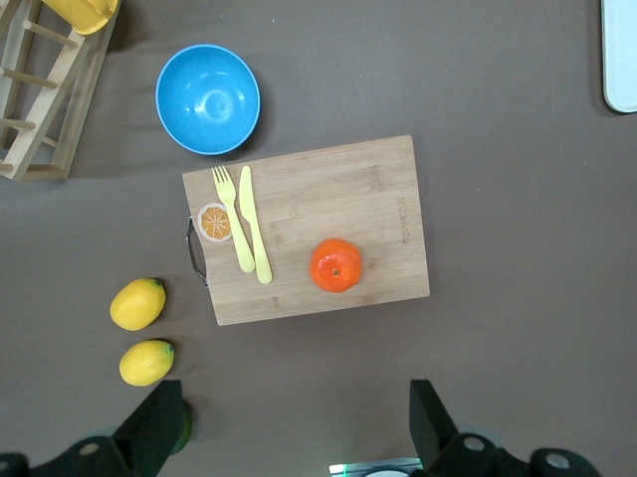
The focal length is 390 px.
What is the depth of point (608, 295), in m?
0.575
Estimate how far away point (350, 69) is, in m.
0.520
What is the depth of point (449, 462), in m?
0.096
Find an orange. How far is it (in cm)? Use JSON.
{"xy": [336, 262], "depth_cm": 50.6}
